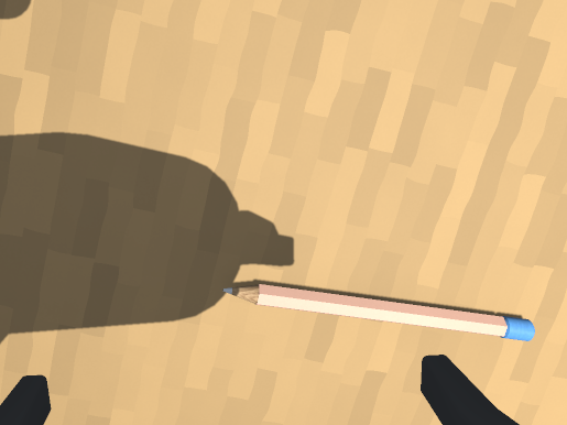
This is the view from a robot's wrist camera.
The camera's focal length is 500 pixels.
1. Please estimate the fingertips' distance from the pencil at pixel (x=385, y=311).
8.6 cm
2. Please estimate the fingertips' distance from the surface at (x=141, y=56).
10.3 cm
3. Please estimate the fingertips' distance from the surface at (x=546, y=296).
14.3 cm
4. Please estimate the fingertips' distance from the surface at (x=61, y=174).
9.3 cm
